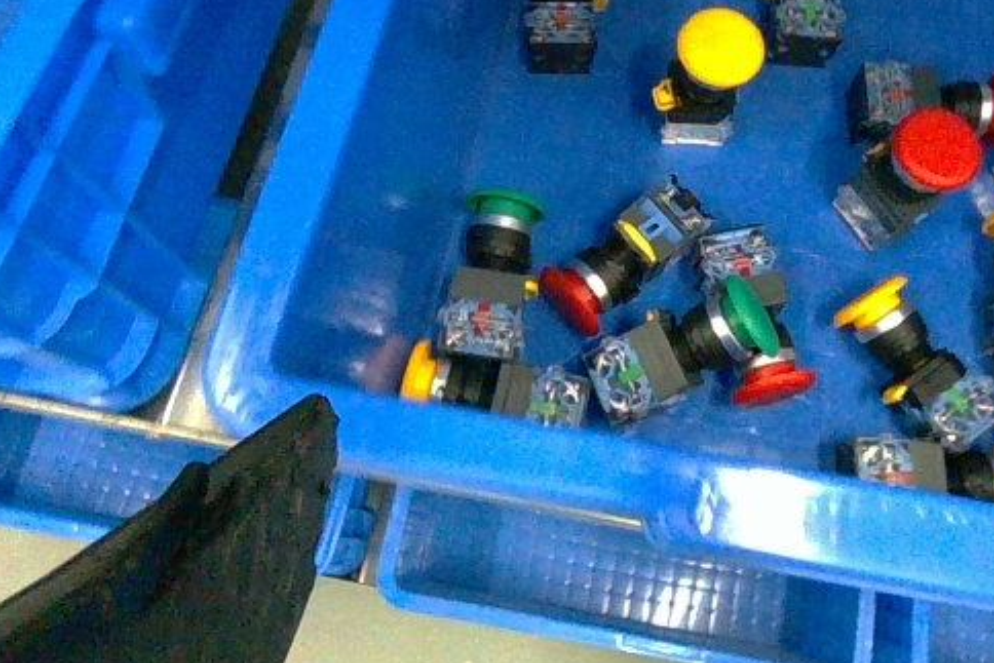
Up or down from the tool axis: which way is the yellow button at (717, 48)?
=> down
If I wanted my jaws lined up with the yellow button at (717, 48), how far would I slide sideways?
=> right by 4.4 cm
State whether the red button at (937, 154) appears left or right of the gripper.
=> right
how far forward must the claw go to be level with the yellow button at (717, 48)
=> 27.4 cm
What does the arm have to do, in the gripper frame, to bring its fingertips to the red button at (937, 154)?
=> right by 13.5 cm / down by 6.4 cm / forward by 24.1 cm
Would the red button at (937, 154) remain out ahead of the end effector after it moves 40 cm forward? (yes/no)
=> no
